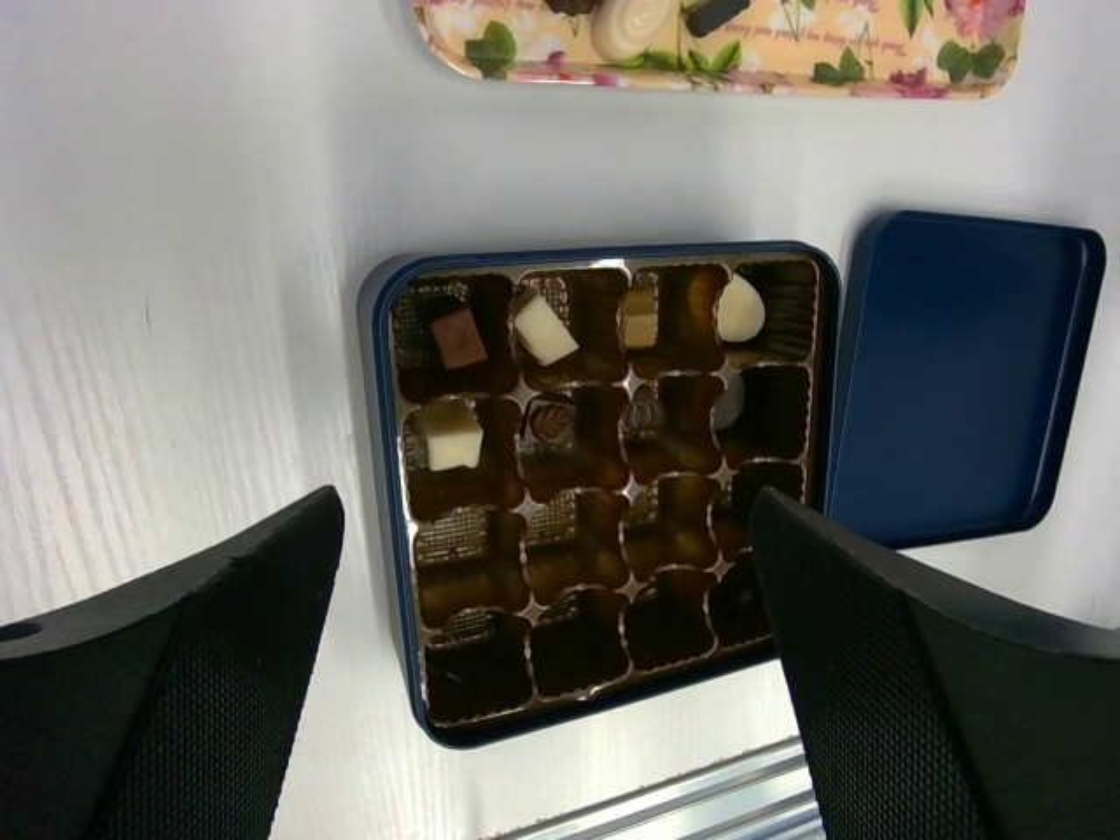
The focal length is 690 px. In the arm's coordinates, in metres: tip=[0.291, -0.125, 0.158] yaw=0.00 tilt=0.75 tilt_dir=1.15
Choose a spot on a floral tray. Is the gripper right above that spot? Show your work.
Floral tray: at (842, 48)
Going straight down, the gripper lands at: (440, 417)
Offset right in the image: about 0.193 m
Offset up in the image: about 0.154 m
Image right, in the arm's axes = (cos(yaw), sin(yaw)) = (cos(0.00), sin(0.00)) = (1.000, 0.000)
Image up, in the arm's axes = (-sin(yaw), cos(yaw)) = (0.000, 1.000)
Move = offset right * image right + offset up * image up = 0.193 * (1.000, 0.000) + 0.154 * (0.000, 1.000) = (0.193, 0.154) m
Goal = tip + move = (0.291, -0.125) + (0.193, 0.154) = (0.484, 0.029) m
Length of the move = sqrt(0.193^2 + 0.154^2) = 0.247 m
Lined up (within 0.02 m)? 0.247 >= 0.02, so no
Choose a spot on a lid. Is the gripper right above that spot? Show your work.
Lid: at (966, 328)
Going straight down, the gripper lands at: (440, 417)
Offset right in the image: about 0.305 m
Offset up in the image: about 0.025 m
Image right, in the arm's axes = (cos(yaw), sin(yaw)) = (cos(0.00), sin(0.00)) = (1.000, 0.000)
Image up, in the arm's axes = (-sin(yaw), cos(yaw)) = (0.000, 1.000)
Move = offset right * image right + offset up * image up = 0.305 * (1.000, 0.000) + 0.025 * (0.000, 1.000) = (0.305, 0.025) m
Goal = tip + move = (0.291, -0.125) + (0.305, 0.025) = (0.596, -0.100) m
Length of the move = sqrt(0.305^2 + 0.025^2) = 0.306 m
Lined up (within 0.02 m)? 0.306 >= 0.02, so no
